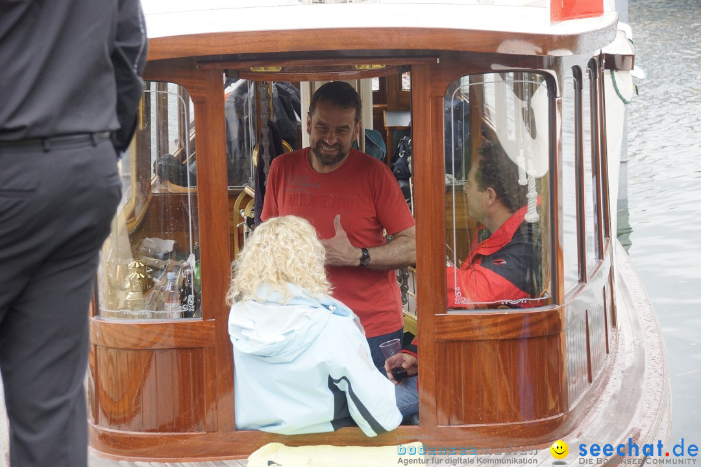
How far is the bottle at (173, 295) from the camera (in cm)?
583.2
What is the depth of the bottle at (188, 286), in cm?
582.0
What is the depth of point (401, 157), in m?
10.187
